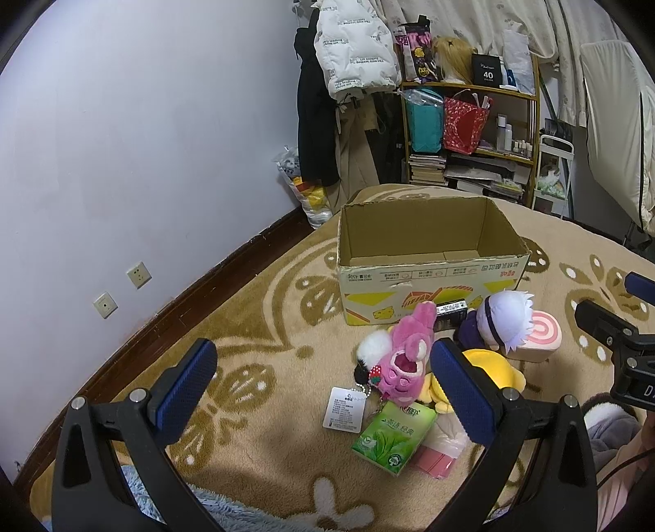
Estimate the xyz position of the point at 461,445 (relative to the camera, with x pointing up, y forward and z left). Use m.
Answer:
(-0.176, 0.176, -0.136)

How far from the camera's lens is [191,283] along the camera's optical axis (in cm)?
108.5

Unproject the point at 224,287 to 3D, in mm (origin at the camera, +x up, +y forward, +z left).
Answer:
(-100, 1208, 502)

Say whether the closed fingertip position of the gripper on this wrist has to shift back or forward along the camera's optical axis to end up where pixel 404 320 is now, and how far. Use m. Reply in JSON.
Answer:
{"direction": "forward", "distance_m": 0.131}

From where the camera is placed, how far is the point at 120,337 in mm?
813

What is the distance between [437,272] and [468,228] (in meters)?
0.179

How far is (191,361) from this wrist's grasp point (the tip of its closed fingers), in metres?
0.070

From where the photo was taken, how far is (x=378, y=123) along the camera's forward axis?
1.165m

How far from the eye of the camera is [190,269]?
1063mm

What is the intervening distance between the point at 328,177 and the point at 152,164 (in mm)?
835

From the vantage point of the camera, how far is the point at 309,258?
1.630 feet

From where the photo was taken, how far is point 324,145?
110.8 centimetres

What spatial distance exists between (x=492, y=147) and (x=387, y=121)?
0.592m

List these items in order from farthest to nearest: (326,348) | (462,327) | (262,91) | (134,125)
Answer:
(262,91), (134,125), (326,348), (462,327)

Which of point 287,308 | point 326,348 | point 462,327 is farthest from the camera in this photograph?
point 287,308

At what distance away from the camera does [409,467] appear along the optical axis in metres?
0.183

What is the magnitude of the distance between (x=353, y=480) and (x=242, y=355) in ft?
0.761

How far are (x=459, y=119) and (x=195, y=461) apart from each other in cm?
133.5

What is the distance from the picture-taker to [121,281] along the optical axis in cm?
79.0

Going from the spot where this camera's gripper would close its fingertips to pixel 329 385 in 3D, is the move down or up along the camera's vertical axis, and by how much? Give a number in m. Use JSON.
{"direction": "down", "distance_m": 0.103}

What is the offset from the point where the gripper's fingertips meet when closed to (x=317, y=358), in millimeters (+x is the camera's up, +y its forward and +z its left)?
(-81, 178, 8)

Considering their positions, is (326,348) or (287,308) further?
(287,308)

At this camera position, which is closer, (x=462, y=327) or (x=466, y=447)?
(x=466, y=447)

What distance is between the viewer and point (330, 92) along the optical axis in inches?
32.17

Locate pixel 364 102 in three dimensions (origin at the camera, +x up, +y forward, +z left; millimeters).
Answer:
(816, 1049, -199)

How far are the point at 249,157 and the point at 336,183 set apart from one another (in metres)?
0.463

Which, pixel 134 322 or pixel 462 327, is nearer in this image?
pixel 462 327
